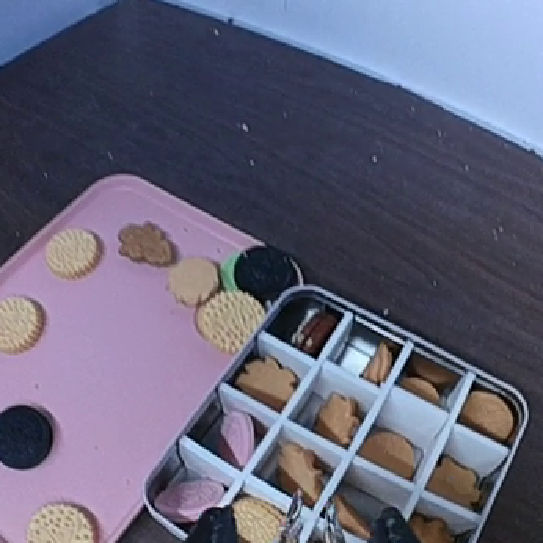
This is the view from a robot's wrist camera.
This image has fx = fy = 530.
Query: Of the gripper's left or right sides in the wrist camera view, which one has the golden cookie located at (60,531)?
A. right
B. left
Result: B
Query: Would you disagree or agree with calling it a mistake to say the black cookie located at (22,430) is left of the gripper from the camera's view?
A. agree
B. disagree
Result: B
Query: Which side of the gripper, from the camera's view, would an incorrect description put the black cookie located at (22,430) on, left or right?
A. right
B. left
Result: A
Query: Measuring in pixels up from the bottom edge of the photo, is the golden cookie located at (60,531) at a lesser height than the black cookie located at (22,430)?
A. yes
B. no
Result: A
